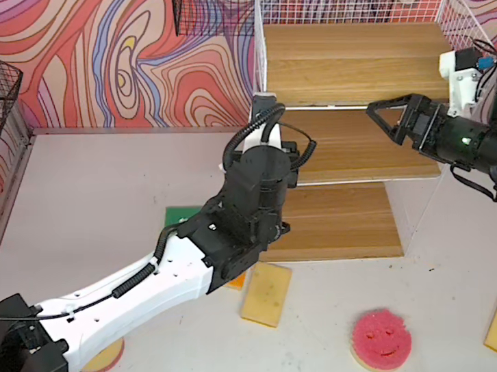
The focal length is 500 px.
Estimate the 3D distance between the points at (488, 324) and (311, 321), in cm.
32.2
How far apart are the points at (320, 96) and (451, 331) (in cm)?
50.9
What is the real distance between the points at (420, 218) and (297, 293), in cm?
27.9
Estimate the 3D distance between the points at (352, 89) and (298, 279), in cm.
41.3
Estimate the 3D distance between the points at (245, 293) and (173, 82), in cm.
52.6
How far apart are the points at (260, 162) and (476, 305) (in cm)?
61.6
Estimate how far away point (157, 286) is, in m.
0.510
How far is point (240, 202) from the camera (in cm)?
55.6
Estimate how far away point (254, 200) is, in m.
0.572
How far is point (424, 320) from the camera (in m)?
0.917
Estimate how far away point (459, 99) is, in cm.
64.9
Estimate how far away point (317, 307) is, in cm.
93.8
